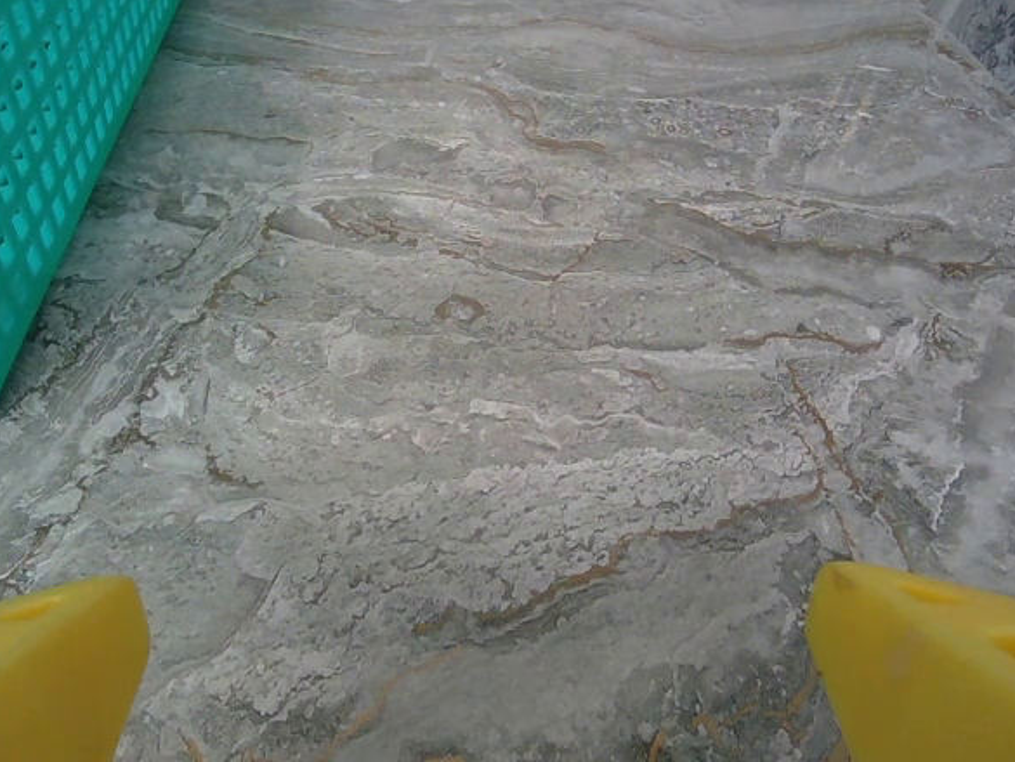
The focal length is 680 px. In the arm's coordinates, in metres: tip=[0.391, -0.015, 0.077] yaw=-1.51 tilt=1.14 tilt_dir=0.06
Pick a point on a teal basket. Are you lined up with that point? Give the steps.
Teal basket: pixel (40, 25)
Where the gripper would land if lowered straight down: (475, 706)
Error right in the image ≈ -0.118 m
Error up in the image ≈ 0.154 m
Image right, in the arm's axes = (cos(yaw), sin(yaw)) = (cos(-1.51), sin(-1.51)) = (0.061, -0.998)
Image up, in the arm's axes = (-sin(yaw), cos(yaw)) = (0.998, 0.061)
Move = error right * image right + error up * image up = -0.118 * (0.061, -0.998) + 0.154 * (0.998, 0.061) = (0.146, 0.127) m
Target = tip + move = (0.391, -0.015) + (0.146, 0.127) = (0.537, 0.112) m
Distance to move = sqrt(0.146^2 + 0.127^2) = 0.194 m
Lined up (within 0.02 m)? 0.194 >= 0.02, so no
